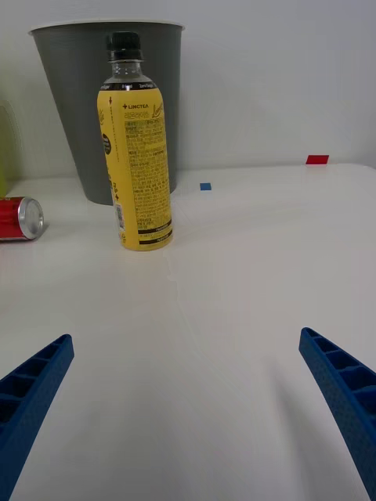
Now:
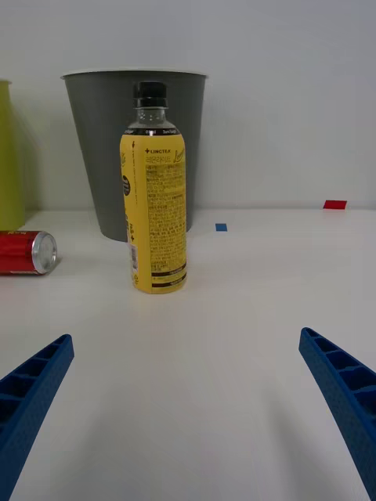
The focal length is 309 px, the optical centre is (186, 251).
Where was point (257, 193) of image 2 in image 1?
[240, 151]
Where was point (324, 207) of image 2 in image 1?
[307, 162]
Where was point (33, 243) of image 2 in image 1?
[18, 209]
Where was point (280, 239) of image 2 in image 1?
[263, 195]
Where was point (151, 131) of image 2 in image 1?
[127, 86]
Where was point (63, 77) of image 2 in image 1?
[30, 33]
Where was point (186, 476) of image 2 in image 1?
[179, 400]
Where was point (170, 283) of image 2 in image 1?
[157, 240]
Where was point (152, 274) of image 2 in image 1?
[138, 231]
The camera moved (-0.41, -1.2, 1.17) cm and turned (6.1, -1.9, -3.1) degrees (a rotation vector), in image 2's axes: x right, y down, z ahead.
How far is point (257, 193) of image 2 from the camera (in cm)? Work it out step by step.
Same point in image 1: (240, 151)
Lens distortion: small
Corrected for the turn = (240, 151) rotated by (-6.1, 1.9, 3.1) degrees = (253, 189)
Parallax in x = 253 - 257 = -4 px, too small to triangulate
Estimated depth ≈ 60.8 cm
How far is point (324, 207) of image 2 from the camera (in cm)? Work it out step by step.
Same point in image 1: (307, 162)
Lens distortion: small
Corrected for the turn = (307, 162) rotated by (-6.1, 1.9, 3.1) degrees = (320, 203)
Parallax in x = 320 - 324 = -4 px, too small to triangulate
Estimated depth ≈ 61.8 cm
